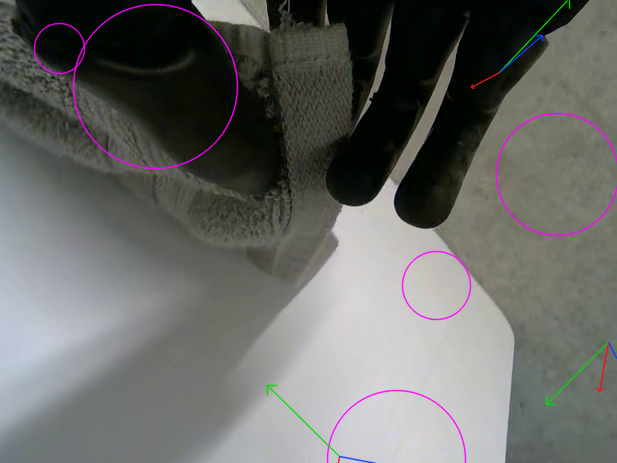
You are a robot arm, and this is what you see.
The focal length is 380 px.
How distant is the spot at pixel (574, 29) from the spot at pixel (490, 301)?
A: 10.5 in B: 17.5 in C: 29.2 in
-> B
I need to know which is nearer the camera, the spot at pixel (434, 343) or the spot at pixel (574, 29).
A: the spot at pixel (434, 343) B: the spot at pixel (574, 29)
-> A
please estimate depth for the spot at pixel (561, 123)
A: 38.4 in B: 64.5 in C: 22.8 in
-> C
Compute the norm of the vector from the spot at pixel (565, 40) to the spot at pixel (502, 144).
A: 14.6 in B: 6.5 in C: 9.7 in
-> B
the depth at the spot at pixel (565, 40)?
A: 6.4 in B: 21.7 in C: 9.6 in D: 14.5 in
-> B
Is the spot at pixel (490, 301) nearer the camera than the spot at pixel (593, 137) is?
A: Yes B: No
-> B
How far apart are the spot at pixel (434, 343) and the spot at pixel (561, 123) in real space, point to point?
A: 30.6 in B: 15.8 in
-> B
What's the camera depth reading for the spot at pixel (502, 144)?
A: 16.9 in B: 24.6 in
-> B
